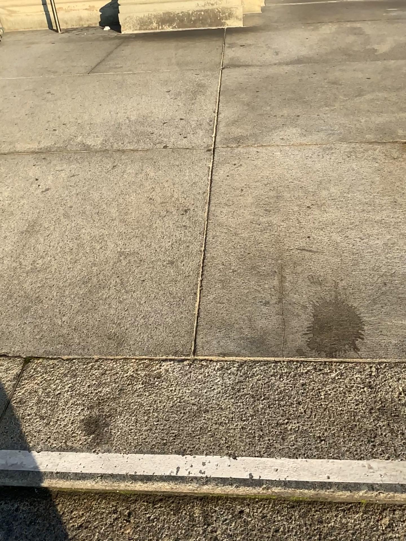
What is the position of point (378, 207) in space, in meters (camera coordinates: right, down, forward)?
(0.70, -0.23, 1.79)

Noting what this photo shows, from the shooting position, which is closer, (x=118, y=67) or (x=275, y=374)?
(x=275, y=374)

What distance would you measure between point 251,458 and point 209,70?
124 inches

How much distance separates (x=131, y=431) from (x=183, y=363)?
238 millimetres

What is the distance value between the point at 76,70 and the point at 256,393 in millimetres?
3464

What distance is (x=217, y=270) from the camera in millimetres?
1543

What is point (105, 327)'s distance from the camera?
1.36m

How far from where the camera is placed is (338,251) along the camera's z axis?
1589 mm

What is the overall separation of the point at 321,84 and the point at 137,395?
8.52 ft

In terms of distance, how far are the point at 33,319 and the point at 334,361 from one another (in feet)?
2.99

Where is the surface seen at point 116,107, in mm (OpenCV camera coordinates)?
(-555, -1015, 2900)

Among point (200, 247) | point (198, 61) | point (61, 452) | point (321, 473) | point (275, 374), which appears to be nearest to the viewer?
point (321, 473)

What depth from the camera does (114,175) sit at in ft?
7.03

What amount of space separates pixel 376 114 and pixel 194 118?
104 cm

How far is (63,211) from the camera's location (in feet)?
6.29

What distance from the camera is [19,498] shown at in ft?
3.68

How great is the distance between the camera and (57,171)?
2225mm

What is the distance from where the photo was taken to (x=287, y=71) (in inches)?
130

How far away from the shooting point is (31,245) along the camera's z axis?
5.70ft

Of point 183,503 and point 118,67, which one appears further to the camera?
point 118,67

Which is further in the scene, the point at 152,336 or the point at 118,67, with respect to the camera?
the point at 118,67

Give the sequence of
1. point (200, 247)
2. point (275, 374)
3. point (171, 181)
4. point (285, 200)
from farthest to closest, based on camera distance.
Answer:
point (171, 181)
point (285, 200)
point (200, 247)
point (275, 374)

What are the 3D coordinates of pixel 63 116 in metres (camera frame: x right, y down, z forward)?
(-0.88, -0.94, 2.83)
